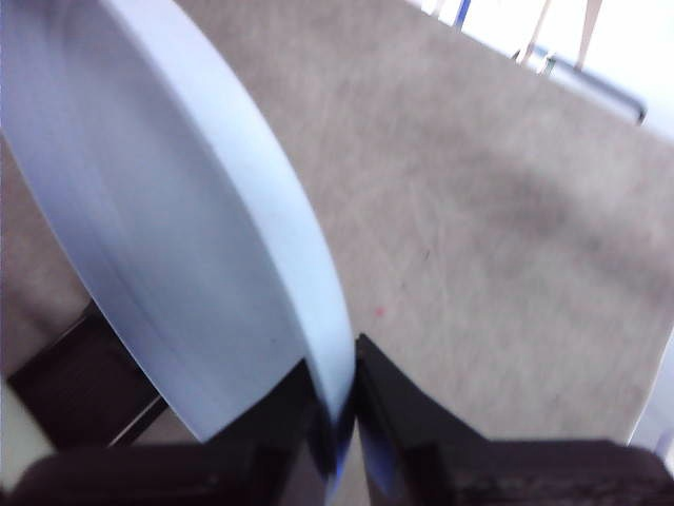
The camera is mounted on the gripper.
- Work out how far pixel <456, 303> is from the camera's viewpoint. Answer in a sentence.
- Seen from the camera, pixel <456, 303> lies at a depth of 49.1 centimetres.
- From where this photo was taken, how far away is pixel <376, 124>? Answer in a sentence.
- The distance from the camera to pixel <376, 124> is 60.3 centimetres.
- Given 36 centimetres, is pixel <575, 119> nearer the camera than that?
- No
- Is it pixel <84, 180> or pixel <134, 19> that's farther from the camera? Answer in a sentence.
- Checking pixel <84, 180> against pixel <134, 19>, the farther from the camera turns out to be pixel <84, 180>.
